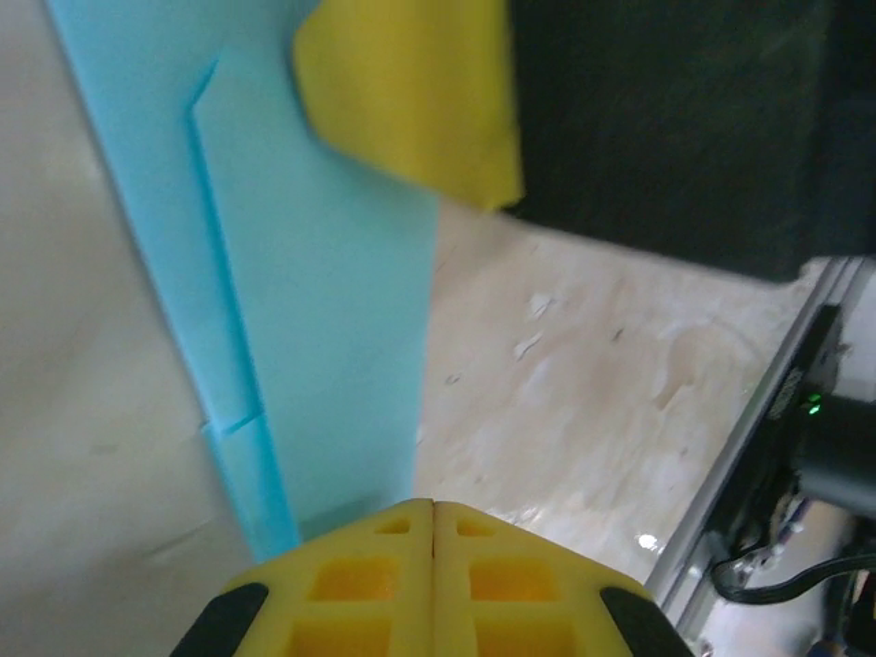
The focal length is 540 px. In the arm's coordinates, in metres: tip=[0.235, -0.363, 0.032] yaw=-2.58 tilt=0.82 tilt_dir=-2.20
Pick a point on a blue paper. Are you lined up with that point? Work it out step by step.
Blue paper: pixel (144, 58)
Spot straight below the gripper: (374, 497)
Offset right in the image ~ -0.037 m
Offset up in the image ~ 0.071 m
Image right, in the arm's axes = (cos(yaw), sin(yaw)) = (cos(-2.58), sin(-2.58)) = (-0.846, -0.533)
Image up, in the arm's axes = (-sin(yaw), cos(yaw)) = (0.533, -0.846)
Move = offset right * image right + offset up * image up = -0.037 * (-0.846, -0.533) + 0.071 * (0.533, -0.846) = (0.069, -0.040) m
Target = tip + move = (0.235, -0.363) + (0.069, -0.040) = (0.304, -0.403) m
Distance to move = sqrt(0.069**2 + (-0.040)**2) = 0.080 m
Lined up (within 0.02 m)? 0.080 >= 0.02, so no
